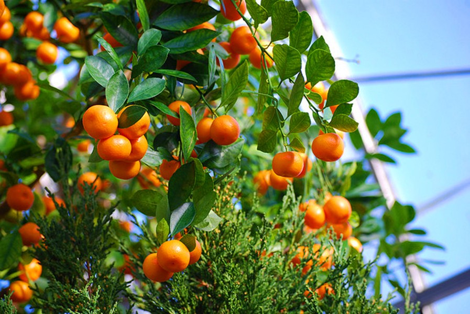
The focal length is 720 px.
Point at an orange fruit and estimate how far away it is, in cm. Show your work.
Pixel: (100, 121)
Edge pixels: (85, 111), (115, 132)
Apparent size = √((115 - 85)² + (132 - 111)²) = 37 px
Physical size ≈ 3.9 cm
Distance from the camera = focal length · physical size / apparent size = 720 · 3.9 / 37 = 75.9 cm
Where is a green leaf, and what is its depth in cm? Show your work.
Pixel: (191, 41)
Edge pixels: (167, 47), (219, 32)
Apparent size = √((219 - 167)² + (47 - 32)²) = 54 px
Physical size ≈ 6.9 cm
Distance from the camera = focal length · physical size / apparent size = 720 · 6.9 / 54 = 92.0 cm
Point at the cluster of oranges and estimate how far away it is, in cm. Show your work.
Pixel: (119, 142)
Edge pixels: (93, 105), (139, 170)
Apparent size = √((139 - 93)² + (170 - 105)²) = 80 px
Physical size ≈ 8.8 cm
Distance from the camera = focal length · physical size / apparent size = 720 · 8.8 / 80 = 79.2 cm
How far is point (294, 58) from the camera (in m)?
0.85
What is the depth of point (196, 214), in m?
0.84
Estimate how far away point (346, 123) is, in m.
0.84
